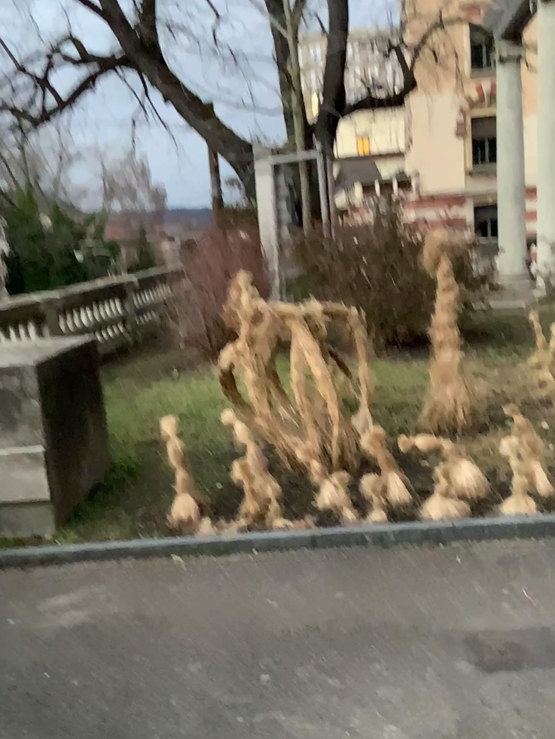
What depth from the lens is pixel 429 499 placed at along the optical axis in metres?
4.07

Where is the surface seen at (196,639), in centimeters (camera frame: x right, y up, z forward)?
(-31, -104, 316)

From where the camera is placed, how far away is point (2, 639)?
3301mm

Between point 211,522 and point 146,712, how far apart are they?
66.9 inches

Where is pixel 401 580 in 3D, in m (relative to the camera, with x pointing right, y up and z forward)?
(0.54, -0.91, 3.55)

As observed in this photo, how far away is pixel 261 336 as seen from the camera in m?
4.83

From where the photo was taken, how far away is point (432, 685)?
2685 mm

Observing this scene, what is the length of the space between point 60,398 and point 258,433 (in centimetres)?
113

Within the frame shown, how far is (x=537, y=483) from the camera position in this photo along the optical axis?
403cm

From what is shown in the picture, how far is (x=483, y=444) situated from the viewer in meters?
4.43

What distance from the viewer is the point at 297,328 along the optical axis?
187 inches

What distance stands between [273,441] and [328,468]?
38 cm

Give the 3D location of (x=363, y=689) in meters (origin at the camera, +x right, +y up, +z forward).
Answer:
(0.28, -1.06, 2.69)

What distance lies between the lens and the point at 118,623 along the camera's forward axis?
335 centimetres

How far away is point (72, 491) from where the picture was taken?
4.63 meters
